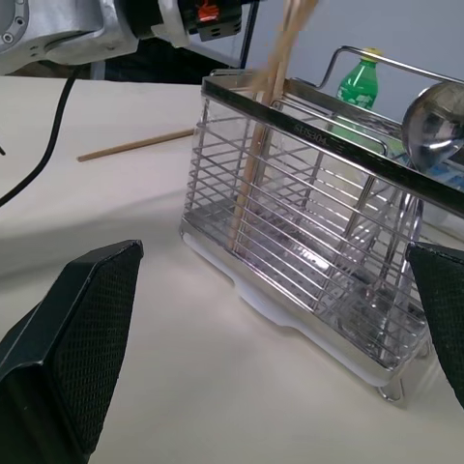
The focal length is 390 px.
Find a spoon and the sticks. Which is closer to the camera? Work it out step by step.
Spoon: at (438, 115), depth ~ 22.8 cm
Sticks: at (275, 77), depth ~ 28.7 cm
Compare the depths: 22.8 < 28.7
Closer to the camera: spoon
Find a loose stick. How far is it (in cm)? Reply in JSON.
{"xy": [140, 145], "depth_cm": 51.1}
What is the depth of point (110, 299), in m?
0.08
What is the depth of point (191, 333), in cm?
26.6
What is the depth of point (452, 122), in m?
0.23
